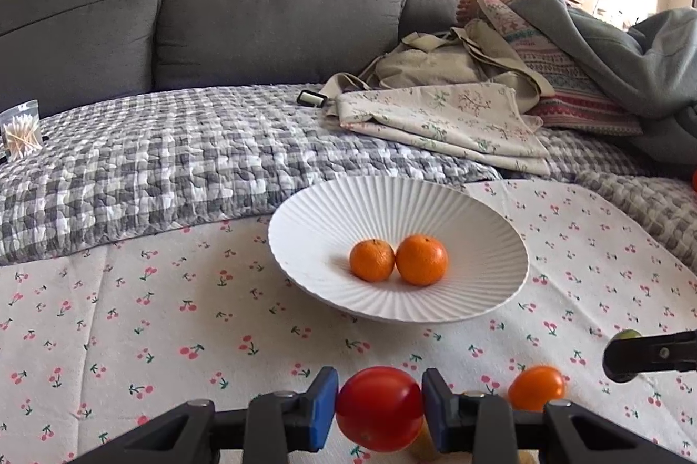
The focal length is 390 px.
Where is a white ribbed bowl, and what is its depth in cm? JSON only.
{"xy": [307, 205], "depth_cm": 34.8}
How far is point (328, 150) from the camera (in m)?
0.428
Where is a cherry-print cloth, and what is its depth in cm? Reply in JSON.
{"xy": [123, 331], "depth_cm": 24.9}
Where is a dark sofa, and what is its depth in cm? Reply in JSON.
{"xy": [281, 10], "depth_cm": 68.3}
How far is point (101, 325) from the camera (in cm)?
24.9
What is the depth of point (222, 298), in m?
0.289
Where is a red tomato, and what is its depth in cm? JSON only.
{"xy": [381, 423], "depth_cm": 12.9}
